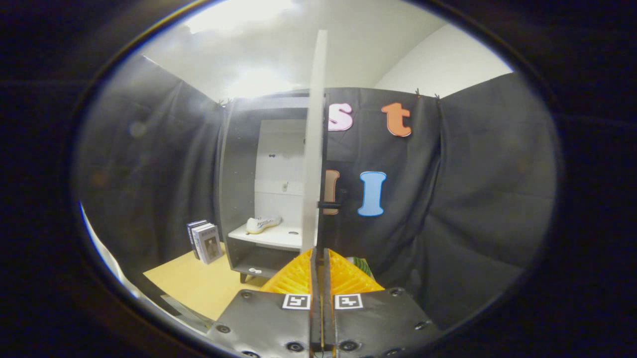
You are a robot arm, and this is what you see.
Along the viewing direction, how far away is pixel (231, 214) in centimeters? 58.8 centimetres
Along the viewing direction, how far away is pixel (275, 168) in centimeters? 82.4 centimetres
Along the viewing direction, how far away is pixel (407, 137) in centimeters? 88.4 centimetres
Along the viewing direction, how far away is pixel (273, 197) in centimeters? 83.1 centimetres
